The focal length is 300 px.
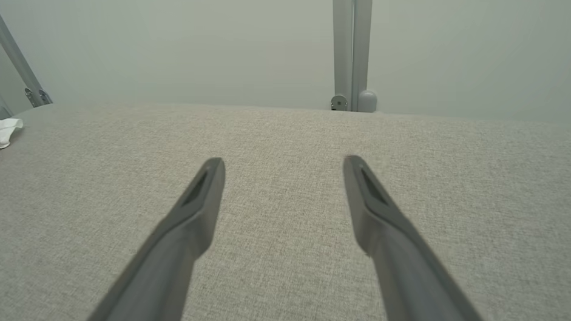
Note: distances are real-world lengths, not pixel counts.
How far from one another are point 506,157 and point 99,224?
0.35 meters

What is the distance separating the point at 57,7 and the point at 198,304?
2.936 feet

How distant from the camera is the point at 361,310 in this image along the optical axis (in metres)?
0.17

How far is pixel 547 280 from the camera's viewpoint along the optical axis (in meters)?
0.18

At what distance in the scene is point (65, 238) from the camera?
0.23 meters

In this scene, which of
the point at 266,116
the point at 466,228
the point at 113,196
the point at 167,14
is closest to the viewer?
the point at 466,228

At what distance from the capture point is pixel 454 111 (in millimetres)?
619

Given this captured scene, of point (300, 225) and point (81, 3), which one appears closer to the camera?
point (300, 225)

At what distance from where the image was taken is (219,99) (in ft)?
2.47

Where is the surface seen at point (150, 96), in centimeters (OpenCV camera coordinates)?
(-37.8, -17.9, 81.1)

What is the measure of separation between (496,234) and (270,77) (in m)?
0.56

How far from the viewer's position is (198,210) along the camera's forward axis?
8.5 centimetres

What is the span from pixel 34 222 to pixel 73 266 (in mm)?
79

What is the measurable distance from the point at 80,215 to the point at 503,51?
26.48 inches

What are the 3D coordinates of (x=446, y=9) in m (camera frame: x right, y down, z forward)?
(0.281, -0.263, 0.510)

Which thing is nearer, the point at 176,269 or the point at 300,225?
the point at 176,269

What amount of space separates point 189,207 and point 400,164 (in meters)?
0.22

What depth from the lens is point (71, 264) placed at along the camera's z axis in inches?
8.45

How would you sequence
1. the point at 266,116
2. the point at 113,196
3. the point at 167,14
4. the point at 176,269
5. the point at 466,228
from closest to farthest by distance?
1. the point at 176,269
2. the point at 466,228
3. the point at 113,196
4. the point at 266,116
5. the point at 167,14

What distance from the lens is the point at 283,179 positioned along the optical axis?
26.1 cm

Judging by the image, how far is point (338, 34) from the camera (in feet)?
1.91

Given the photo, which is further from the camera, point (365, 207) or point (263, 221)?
point (263, 221)

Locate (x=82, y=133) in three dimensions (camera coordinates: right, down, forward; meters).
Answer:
(-0.266, -0.035, 0.376)
